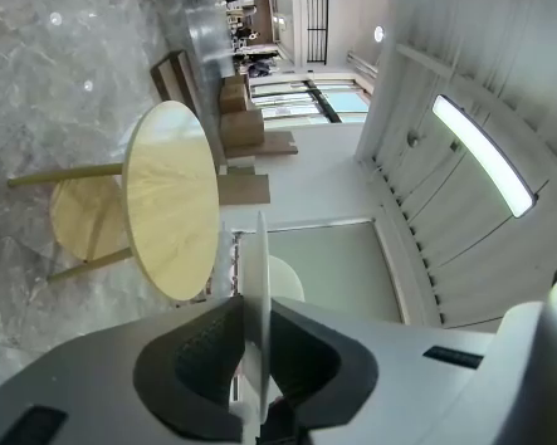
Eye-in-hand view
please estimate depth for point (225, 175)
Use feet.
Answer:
9.7 ft
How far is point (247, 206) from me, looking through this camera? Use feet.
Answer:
9.1 ft
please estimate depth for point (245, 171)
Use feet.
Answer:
10.1 ft
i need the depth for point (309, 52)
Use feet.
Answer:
18.4 ft
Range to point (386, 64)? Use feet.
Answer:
5.8 ft
